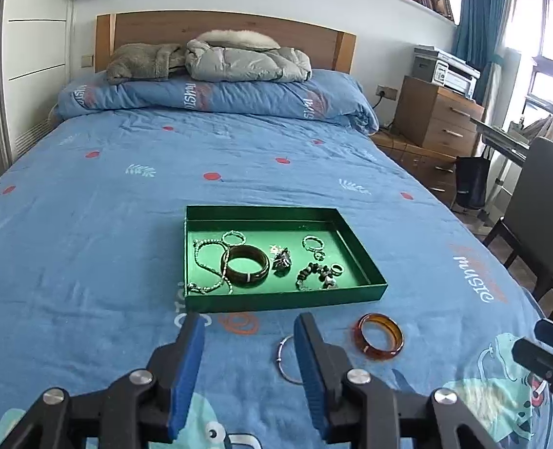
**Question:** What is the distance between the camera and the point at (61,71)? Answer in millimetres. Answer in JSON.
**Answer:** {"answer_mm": 1294}

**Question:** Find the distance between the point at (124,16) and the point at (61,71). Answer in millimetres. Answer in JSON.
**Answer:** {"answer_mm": 507}

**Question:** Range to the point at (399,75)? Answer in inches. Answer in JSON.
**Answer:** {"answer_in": 71.5}

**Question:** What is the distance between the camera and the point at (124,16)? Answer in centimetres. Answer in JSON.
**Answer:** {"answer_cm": 126.1}

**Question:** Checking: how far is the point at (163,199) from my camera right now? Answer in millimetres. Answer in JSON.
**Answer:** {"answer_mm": 584}

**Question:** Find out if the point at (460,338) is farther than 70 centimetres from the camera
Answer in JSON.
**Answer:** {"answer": false}

